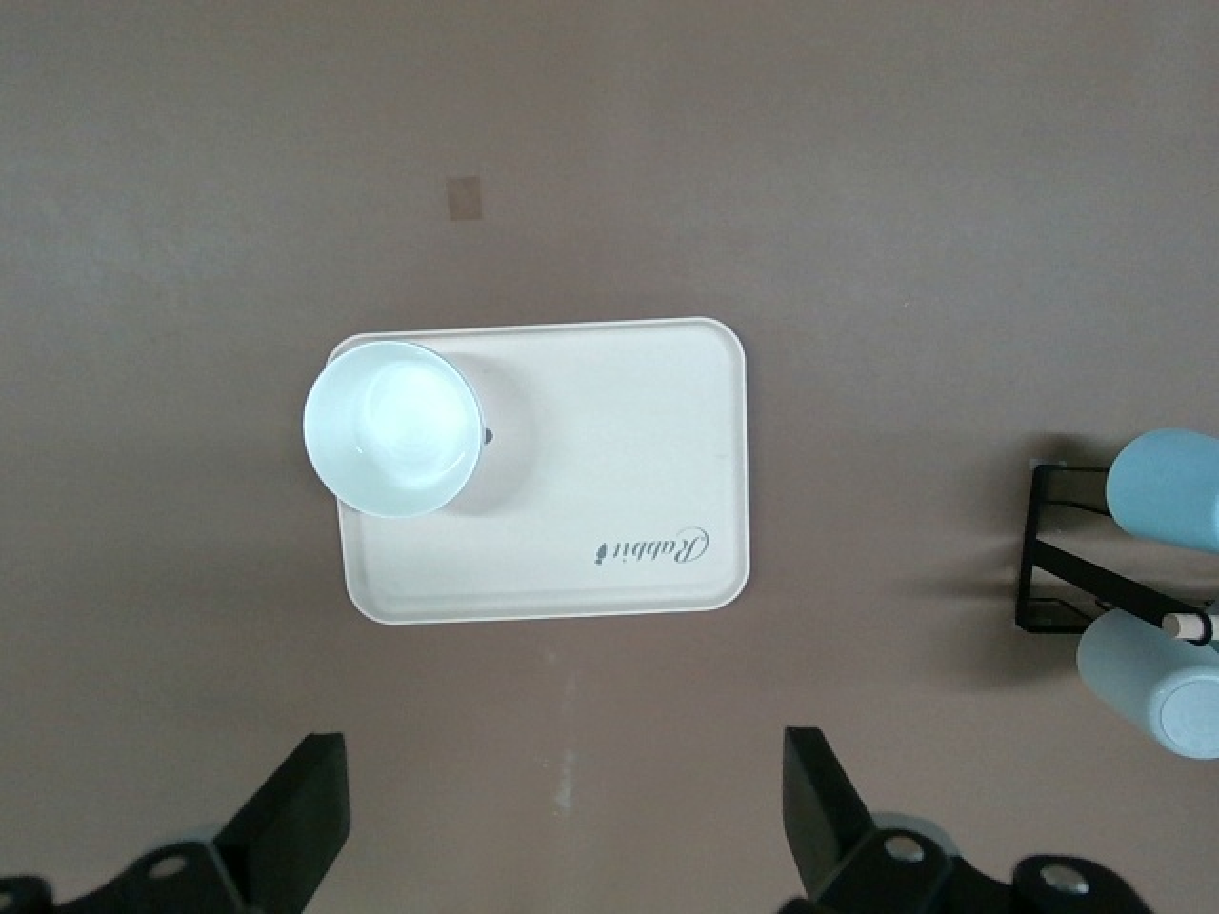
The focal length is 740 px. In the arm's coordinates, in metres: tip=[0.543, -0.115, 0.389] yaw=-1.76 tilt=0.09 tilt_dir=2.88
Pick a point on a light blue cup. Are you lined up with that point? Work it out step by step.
Light blue cup: pixel (1162, 490)
Spot straight below the gripper: (605, 455)
Offset right in the image ≈ 0.343 m
Offset up in the image ≈ -0.011 m
Image right, in the arm's axes = (cos(yaw), sin(yaw)) = (cos(-1.76), sin(-1.76)) = (-0.188, -0.982)
Image up, in the arm's axes = (-sin(yaw), cos(yaw)) = (0.982, -0.188)
Move = offset right × image right + offset up × image up = 0.343 × (-0.188, -0.982) + (-0.011) × (0.982, -0.188) = (-0.075, -0.335) m
New position = tip + move = (0.543, -0.115) + (-0.075, -0.335) = (0.468, -0.450) m
Distance to move = √((-0.075)² + (-0.335)²) = 0.343 m
Lined up (within 0.02 m)? 0.343 ≥ 0.02, so no
